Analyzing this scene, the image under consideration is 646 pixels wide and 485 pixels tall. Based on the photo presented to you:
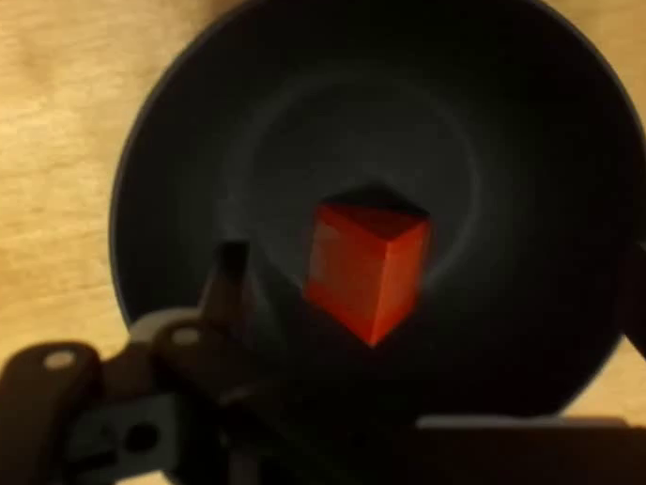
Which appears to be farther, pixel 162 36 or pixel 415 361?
pixel 415 361

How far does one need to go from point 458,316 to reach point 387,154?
71 mm

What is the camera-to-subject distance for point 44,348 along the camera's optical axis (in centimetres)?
10.8

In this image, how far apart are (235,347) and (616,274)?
0.539 feet

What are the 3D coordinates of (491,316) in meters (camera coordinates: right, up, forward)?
(0.066, -0.029, 0.271)

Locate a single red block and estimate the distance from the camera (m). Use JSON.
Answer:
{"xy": [365, 273], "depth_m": 0.257}

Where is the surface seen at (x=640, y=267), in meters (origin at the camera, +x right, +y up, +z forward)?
(0.070, -0.005, 0.153)

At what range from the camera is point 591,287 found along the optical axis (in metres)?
0.24

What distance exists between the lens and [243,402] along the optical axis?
0.09 metres

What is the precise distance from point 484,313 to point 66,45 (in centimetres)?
18.9

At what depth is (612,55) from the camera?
0.875 ft

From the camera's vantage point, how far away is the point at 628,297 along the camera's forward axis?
160mm

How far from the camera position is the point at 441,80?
0.25 meters

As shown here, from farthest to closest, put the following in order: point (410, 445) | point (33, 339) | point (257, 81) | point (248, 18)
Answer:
point (33, 339)
point (257, 81)
point (248, 18)
point (410, 445)

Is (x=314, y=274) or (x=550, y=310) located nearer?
(x=550, y=310)

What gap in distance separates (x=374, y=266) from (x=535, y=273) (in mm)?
62

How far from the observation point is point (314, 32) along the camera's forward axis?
0.23 metres

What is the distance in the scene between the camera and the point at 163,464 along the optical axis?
0.384 feet
